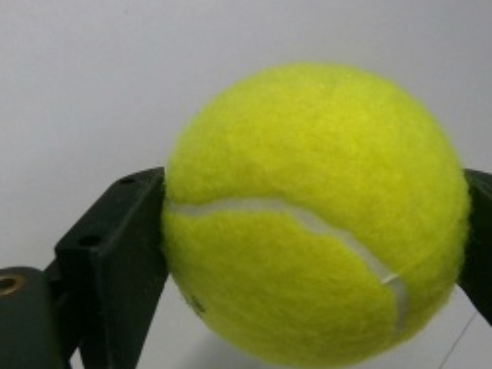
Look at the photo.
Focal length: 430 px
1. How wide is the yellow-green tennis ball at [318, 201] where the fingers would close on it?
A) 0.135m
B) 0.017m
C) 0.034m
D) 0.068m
D
